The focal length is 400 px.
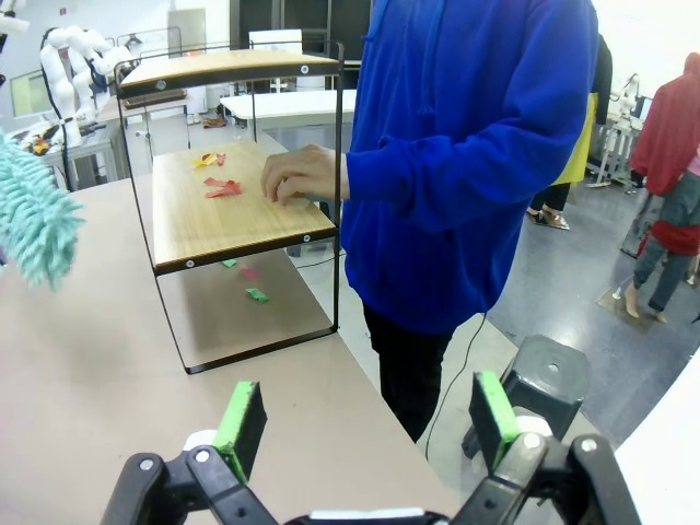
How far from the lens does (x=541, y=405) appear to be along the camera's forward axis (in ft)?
3.33

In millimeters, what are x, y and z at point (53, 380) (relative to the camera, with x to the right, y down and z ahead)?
(-406, 147, 414)

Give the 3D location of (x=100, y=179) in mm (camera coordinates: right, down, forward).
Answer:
(-1864, -690, 2460)

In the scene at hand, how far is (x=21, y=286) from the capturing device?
0.57m

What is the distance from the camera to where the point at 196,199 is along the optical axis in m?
0.49

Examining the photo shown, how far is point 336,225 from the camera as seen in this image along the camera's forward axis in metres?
0.45

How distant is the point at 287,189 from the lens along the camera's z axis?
0.47 m

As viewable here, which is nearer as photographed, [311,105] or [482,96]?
[482,96]

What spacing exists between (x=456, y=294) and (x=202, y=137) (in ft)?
14.75

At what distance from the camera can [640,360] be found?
155.6 centimetres

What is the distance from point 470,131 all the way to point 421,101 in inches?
3.06

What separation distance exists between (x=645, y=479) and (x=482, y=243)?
40.2 centimetres

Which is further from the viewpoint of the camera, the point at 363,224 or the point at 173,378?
the point at 363,224

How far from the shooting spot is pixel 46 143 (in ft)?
5.66

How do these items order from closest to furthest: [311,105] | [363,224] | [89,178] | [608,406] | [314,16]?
[363,224] < [608,406] < [311,105] < [89,178] < [314,16]

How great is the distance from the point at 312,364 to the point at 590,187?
163.95 inches

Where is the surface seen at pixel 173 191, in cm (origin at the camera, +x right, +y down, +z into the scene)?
(-25.3, -11.5, 51.5)

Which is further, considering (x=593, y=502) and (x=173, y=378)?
(x=173, y=378)

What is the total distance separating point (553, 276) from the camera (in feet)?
7.10

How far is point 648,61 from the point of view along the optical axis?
3.28 metres

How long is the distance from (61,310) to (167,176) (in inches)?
11.43

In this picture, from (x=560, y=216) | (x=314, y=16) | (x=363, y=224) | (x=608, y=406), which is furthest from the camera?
(x=314, y=16)

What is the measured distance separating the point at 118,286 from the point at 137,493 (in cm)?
61.5
